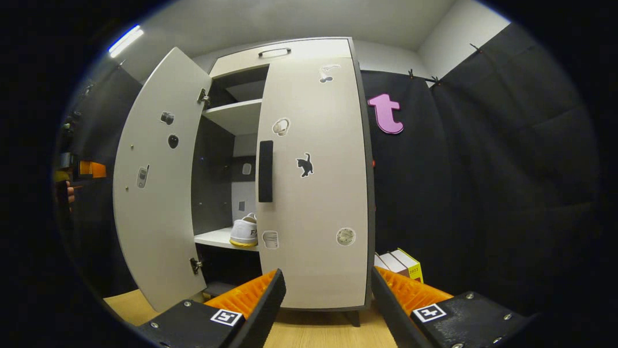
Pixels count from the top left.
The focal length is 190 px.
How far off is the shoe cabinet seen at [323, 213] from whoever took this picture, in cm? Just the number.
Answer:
38.1
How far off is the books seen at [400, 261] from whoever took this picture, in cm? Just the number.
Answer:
44.0
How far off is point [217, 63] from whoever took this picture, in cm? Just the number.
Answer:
52.0
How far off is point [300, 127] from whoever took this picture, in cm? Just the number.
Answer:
41.8
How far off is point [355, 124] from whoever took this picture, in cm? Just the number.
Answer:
40.5
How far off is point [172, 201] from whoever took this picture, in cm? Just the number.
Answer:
37.7
